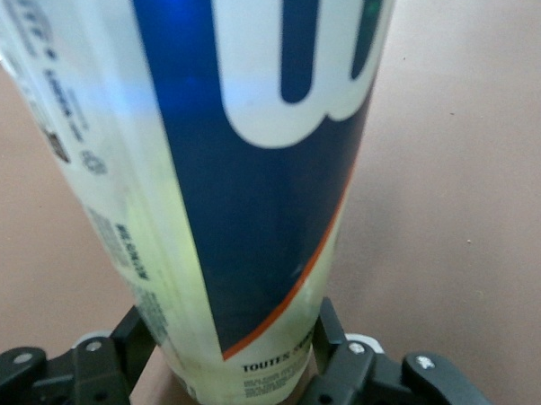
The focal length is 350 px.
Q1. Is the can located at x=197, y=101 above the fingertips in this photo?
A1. yes

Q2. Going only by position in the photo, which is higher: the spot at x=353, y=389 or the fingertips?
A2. the fingertips

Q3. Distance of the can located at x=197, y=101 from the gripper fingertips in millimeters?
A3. about 133 millimeters

